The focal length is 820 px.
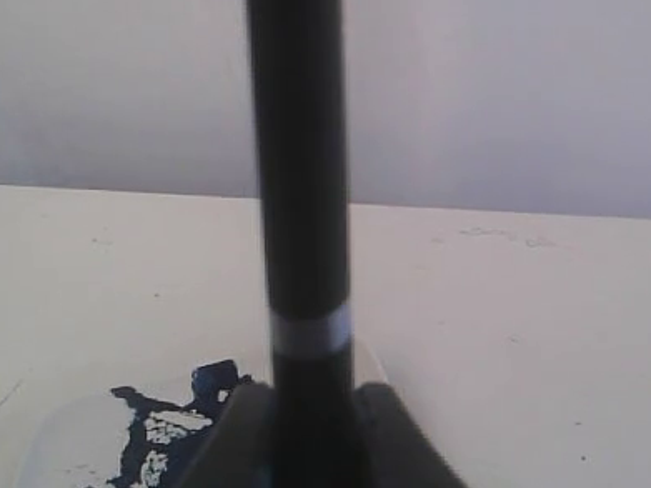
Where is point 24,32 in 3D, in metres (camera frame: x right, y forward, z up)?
(-0.305, 0.824, 0.214)

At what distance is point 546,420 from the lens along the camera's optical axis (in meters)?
0.468

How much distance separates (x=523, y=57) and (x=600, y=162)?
4.12 inches

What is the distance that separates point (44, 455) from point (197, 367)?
113 mm

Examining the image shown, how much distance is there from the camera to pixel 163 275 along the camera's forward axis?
682 millimetres

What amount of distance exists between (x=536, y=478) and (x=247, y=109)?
451 mm

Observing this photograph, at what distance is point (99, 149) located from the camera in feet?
2.935

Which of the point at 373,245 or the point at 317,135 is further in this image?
the point at 373,245

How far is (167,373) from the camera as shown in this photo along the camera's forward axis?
0.578m

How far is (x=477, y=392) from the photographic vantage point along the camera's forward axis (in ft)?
1.627

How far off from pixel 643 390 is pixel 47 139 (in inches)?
27.51

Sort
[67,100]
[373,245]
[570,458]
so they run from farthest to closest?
[67,100], [373,245], [570,458]

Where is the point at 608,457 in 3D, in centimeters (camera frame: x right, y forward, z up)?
(14.8, 43.9, -11.1)

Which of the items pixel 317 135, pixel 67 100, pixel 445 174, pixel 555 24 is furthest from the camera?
pixel 67 100

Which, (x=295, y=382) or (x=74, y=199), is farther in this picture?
(x=74, y=199)

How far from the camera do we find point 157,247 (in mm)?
721

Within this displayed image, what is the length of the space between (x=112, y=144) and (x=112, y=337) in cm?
31.7

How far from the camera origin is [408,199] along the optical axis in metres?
0.753

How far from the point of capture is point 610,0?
567 millimetres

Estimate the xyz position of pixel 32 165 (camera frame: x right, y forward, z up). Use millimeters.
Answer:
(-348, 966, 93)

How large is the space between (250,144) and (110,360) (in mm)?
275

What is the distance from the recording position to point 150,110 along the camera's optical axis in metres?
0.822

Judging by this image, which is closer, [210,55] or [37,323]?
[37,323]
